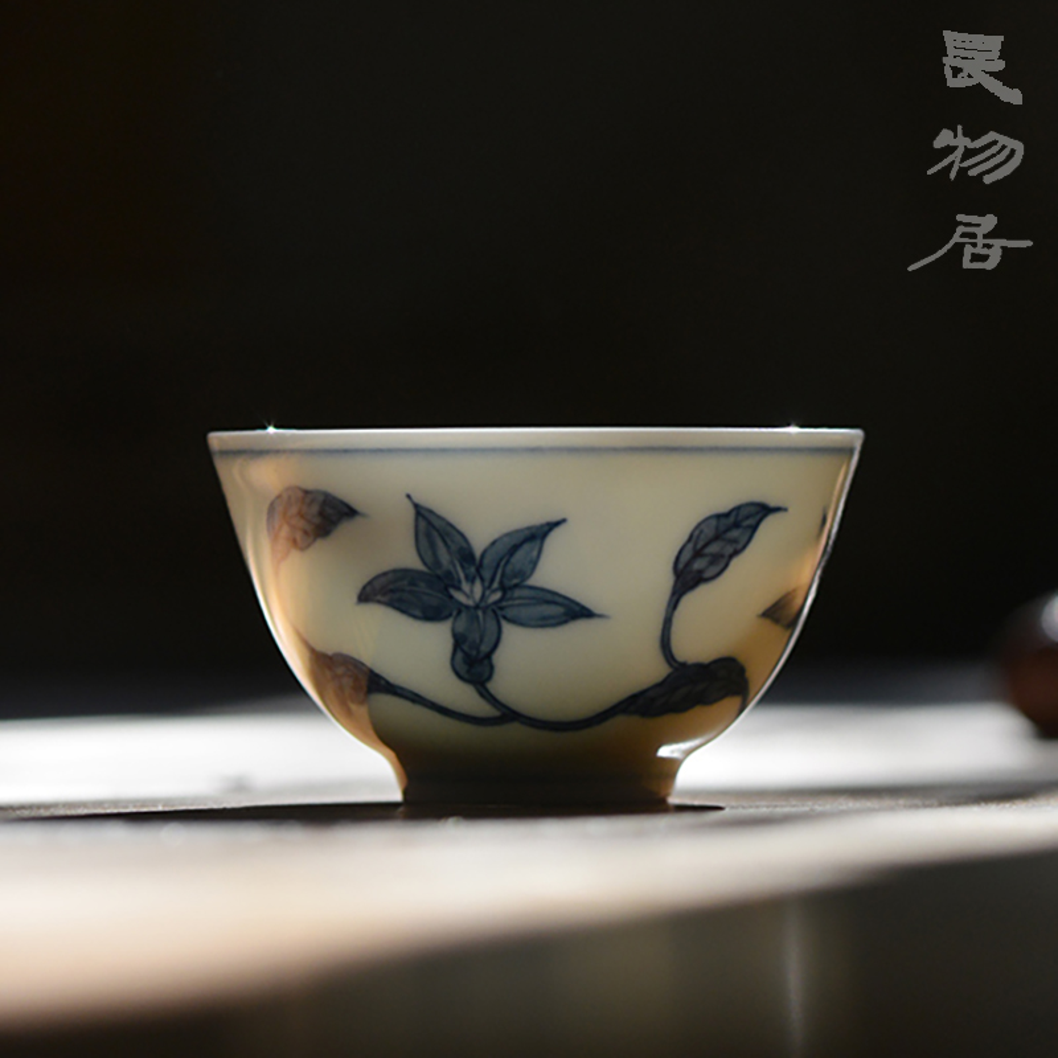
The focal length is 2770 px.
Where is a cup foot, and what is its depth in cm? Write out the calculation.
Pixel: (541, 794)
Edge pixels: (404, 791), (668, 794)
Size in the image = √((668 − 404)² + (794 − 791)²) = 264 px
Real size ≈ 3.1 cm
Distance = focal length × real size ÷ size in the image = 2770 × 3.1 ÷ 264 = 32.5 cm
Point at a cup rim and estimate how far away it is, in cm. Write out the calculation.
Pixel: (540, 437)
Edge pixels: (206, 437), (862, 437)
Size in the image = 862 − 206 = 656 px
Real size ≈ 7.4 cm
Distance = focal length × real size ÷ size in the image = 2770 × 7.4 ÷ 656 = 31.2 cm
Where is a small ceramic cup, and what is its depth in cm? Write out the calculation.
Pixel: (537, 593)
Edge pixels: (257, 587), (812, 587)
Size in the image = 812 − 257 = 555 px
Real size ≈ 6.4 cm
Distance = focal length × real size ÷ size in the image = 2770 × 6.4 ÷ 555 = 31.9 cm
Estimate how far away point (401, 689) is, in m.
0.32
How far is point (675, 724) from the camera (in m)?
0.32
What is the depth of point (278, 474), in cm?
32.3
